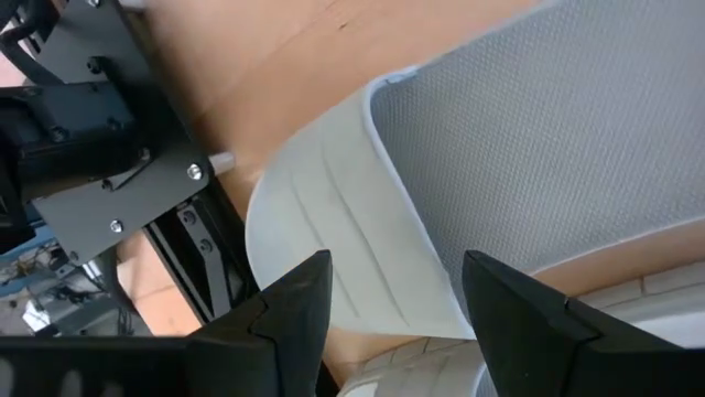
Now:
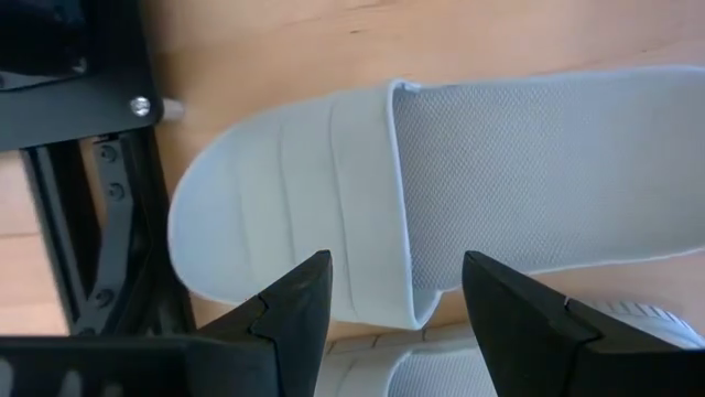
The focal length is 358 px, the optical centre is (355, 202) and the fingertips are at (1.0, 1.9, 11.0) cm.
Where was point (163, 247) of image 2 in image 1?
[254, 283]
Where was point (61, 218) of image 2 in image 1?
[183, 273]
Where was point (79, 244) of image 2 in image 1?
[201, 289]
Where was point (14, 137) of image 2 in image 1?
[131, 223]
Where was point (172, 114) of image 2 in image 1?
[222, 167]
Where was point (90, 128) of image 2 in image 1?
[170, 201]
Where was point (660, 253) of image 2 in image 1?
out of view
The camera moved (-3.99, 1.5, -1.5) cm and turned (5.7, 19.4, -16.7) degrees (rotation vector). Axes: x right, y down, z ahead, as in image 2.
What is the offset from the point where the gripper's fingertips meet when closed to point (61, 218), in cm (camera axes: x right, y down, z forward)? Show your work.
Same point in image 1: (183, 273)
Lens distortion: small
Without the rotation = (183, 273) rotated by (-5.7, -19.4, 16.7) degrees = (-35, 246)
Parallax in x = -35 - 61 = -96 px
Pixels from centre = -35 - 355 = -390 px
Depth = (focal length × move right - pixels from centre × move ahead) / parallax = (358 × (-3.99) - (-390) × (-1.5)) / (-96) = (-1428.42 - 585) / (-96) = -2013.42 / (-96) = 21.0 cm
Right of the camera ≈ -17.6 cm
Down from the camera ≈ 1.0 cm
Offset = (right, down, depth) - fingertips = (-17.6, 1.0, 21.0) - (1.0, 1.9, 11.0) = (-18.6, -0.9, 10.0) cm
Between the fingers? no
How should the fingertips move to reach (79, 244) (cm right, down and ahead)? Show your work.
Same point in image 1: (201, 289)
Lens distortion: small
Without the rotation = (201, 289) rotated by (-5.7, -19.4, 16.7) degrees = (-14, 272)
Parallax in x = -14 - 79 = -93 px
Pixels from centre = -14 - 355 = -369 px
Depth = (focal length × move right - pixels from centre × move ahead) / parallax = (358 × (-3.99) - (-369) × (-1.5)) / (-93) = (-1428.42 - 553.5) / (-93) = -1981.92 / (-93) = 21.3 cm
Right of the camera ≈ -16.7 cm
Down from the camera ≈ 2.5 cm
Offset = (right, down, depth) - fingertips = (-16.7, 2.5, 21.3) - (1.0, 1.9, 11.0) = (-17.7, 0.6, 10.3) cm
Between the fingers? no
